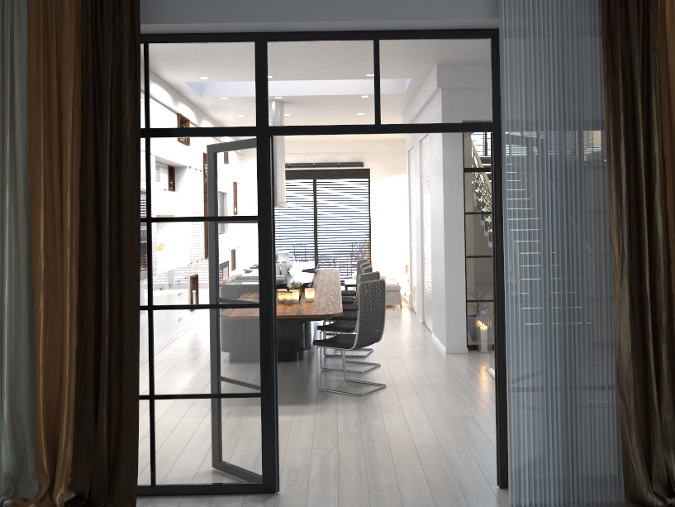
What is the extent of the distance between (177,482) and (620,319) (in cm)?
268

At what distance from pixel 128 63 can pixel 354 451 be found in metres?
2.94

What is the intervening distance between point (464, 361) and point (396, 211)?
9.01m

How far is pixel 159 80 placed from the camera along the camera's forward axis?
4.26 metres

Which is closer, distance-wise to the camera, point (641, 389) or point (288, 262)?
point (641, 389)

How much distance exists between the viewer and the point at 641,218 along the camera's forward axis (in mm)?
3922

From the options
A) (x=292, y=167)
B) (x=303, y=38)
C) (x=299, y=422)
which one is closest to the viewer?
(x=303, y=38)

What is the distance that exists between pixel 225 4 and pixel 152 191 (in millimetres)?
1155

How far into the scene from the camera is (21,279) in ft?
13.2

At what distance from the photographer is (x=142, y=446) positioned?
14.3 ft

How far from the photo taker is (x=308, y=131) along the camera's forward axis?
4.27m

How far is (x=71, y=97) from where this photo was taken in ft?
13.0

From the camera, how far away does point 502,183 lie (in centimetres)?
404

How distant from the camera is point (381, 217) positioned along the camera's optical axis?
16841mm

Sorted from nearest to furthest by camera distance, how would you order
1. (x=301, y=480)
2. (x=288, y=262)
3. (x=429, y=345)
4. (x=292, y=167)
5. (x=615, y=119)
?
1. (x=615, y=119)
2. (x=301, y=480)
3. (x=429, y=345)
4. (x=288, y=262)
5. (x=292, y=167)

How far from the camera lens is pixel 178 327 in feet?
14.2

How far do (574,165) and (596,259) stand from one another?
1.75 ft

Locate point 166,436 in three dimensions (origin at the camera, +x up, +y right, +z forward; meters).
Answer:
(-1.07, -1.00, 4.37)

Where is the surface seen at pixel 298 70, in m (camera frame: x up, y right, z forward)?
(1.07, -0.23, 4.26)

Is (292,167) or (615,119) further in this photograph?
(292,167)

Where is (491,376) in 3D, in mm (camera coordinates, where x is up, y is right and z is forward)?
(-1214, 1521, 7316)

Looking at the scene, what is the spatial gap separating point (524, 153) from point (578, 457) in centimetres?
170

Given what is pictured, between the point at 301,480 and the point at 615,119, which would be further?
the point at 301,480
